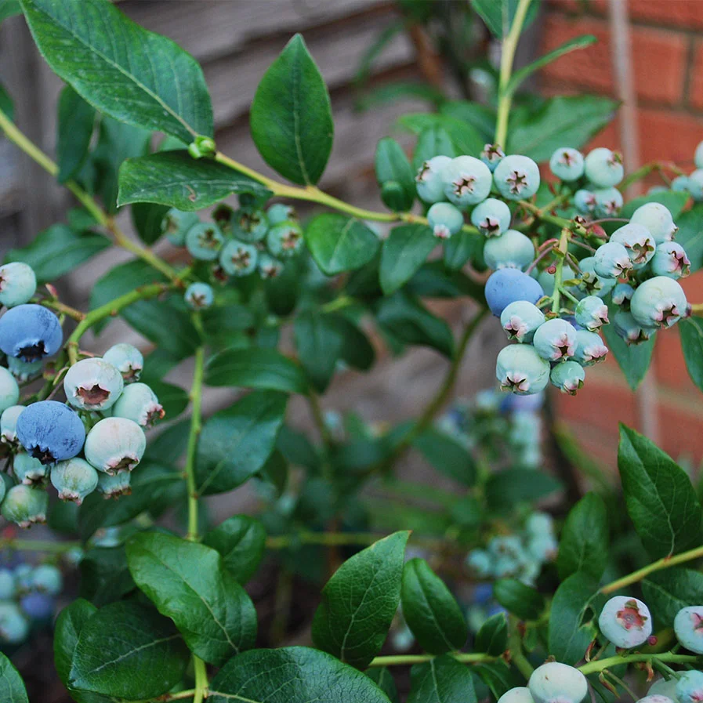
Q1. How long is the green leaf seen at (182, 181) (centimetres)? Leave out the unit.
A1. 3.6

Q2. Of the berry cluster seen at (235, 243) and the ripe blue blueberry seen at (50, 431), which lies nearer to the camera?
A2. ripe blue blueberry

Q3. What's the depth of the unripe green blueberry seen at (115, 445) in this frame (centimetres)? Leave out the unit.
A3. 24.0

